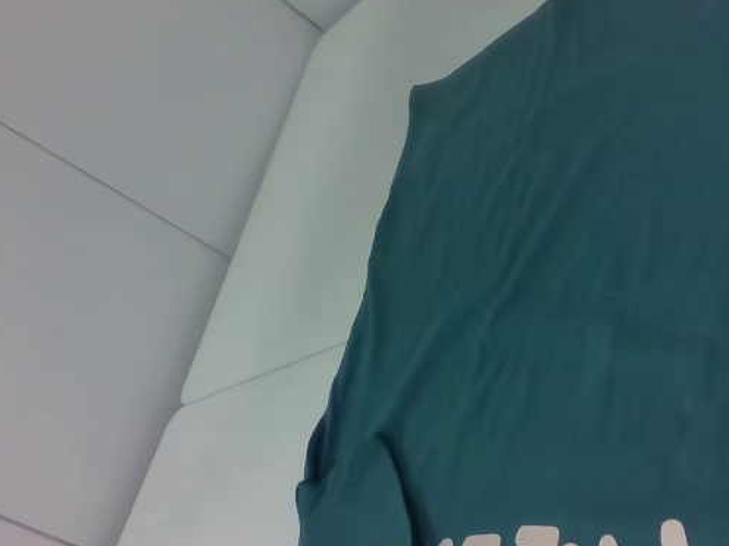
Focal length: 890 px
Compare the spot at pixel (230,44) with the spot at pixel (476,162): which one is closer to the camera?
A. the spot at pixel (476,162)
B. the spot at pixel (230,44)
A
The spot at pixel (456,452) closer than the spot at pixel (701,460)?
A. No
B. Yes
A
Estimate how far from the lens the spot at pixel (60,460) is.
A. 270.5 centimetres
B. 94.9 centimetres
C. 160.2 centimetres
B
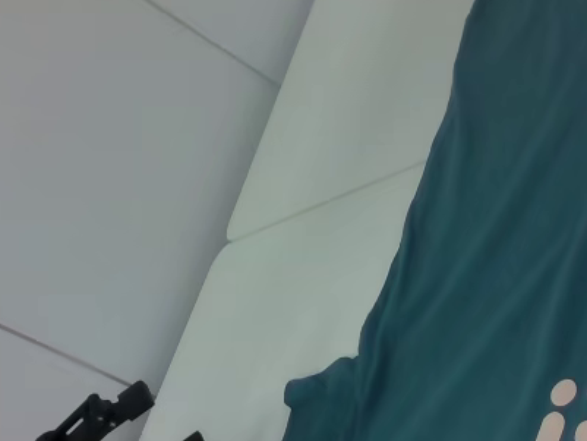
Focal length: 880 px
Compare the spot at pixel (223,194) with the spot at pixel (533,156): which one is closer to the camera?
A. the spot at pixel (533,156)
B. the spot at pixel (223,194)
A
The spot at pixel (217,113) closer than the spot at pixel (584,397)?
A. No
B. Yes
A
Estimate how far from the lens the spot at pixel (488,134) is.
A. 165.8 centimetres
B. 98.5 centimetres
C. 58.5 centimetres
C
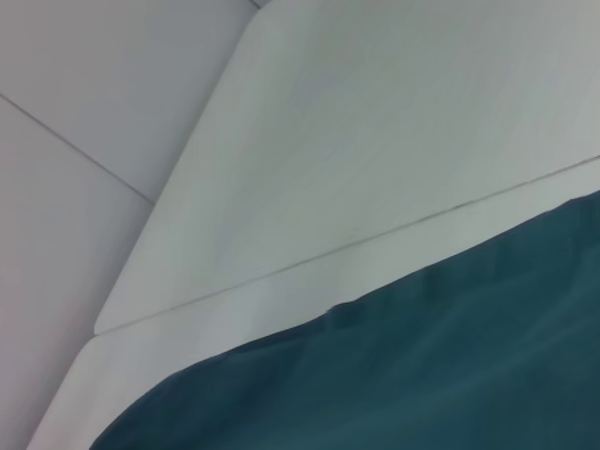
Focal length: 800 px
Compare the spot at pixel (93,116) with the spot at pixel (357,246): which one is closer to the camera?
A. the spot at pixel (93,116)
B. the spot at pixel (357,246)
B
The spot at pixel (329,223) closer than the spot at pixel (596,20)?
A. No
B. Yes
A
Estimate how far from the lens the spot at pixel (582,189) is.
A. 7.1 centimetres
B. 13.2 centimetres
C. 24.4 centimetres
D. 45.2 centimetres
D
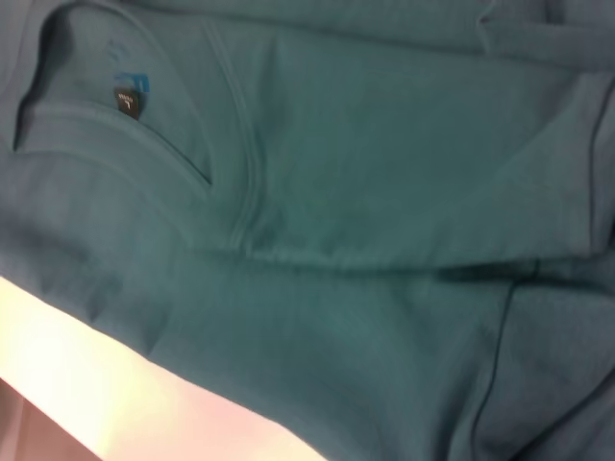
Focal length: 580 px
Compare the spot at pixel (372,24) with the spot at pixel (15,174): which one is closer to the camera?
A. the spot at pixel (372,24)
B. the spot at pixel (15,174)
A
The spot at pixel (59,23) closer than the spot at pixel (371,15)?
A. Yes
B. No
B
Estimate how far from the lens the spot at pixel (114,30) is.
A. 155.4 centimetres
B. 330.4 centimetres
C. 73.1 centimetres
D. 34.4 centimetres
D
